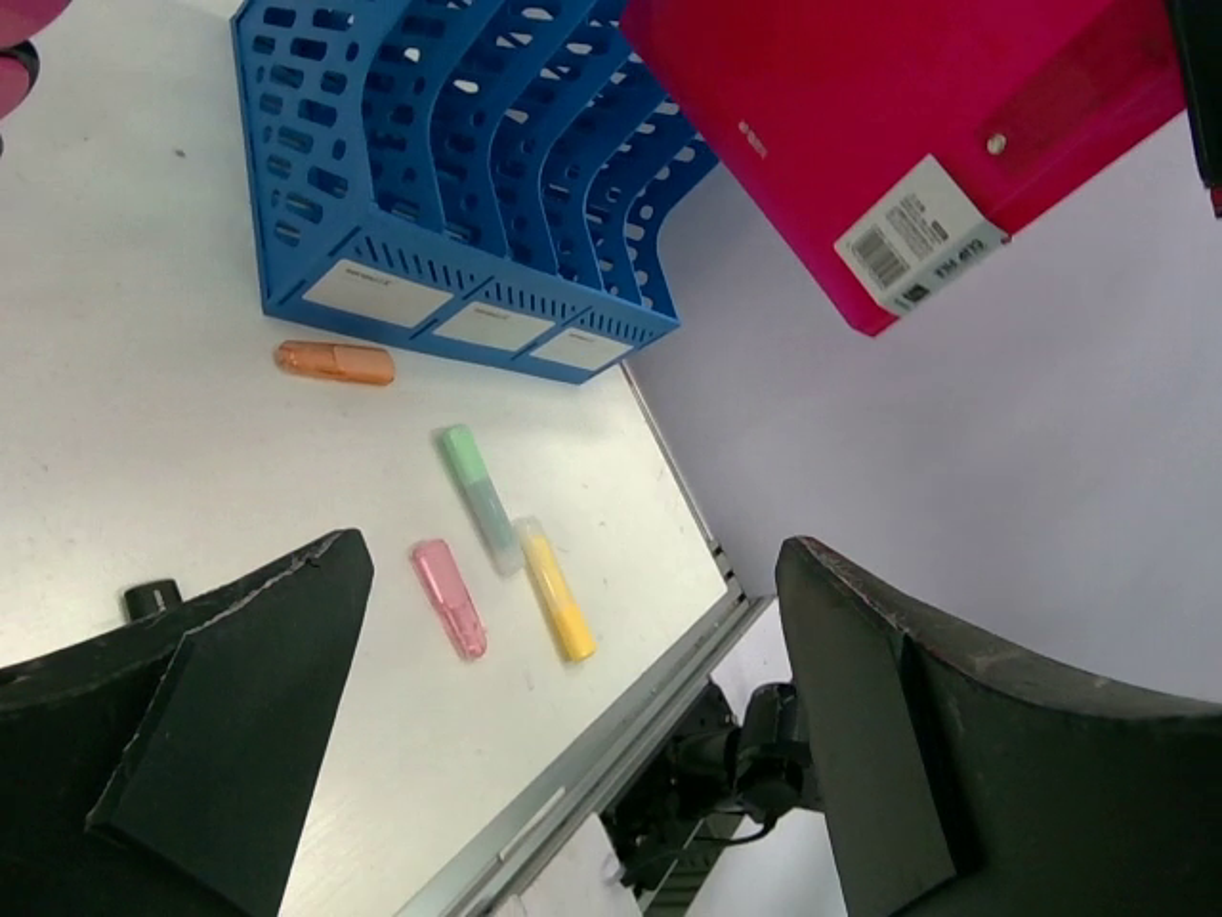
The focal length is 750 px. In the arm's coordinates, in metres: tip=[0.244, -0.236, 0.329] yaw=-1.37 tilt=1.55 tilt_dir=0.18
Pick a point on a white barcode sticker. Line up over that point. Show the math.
White barcode sticker: at (917, 234)
Where the gripper would land: (53, 799)
Offset right in the image: about 0.189 m
Offset up in the image: about 0.250 m
Image right, in the arm's axes = (cos(yaw), sin(yaw)) = (cos(-1.37), sin(-1.37)) = (0.199, -0.980)
Image up, in the arm's axes = (-sin(yaw), cos(yaw)) = (0.980, 0.199)
Move = offset right * image right + offset up * image up = 0.189 * (0.199, -0.980) + 0.250 * (0.980, 0.199) = (0.283, -0.135) m
New position = tip + move = (0.244, -0.236) + (0.283, -0.135) = (0.527, -0.371) m
Distance to move = sqrt(0.283^2 + (-0.135)^2) = 0.314 m
Lined up before moving (within 0.02 m)? 0.314 >= 0.02, so no
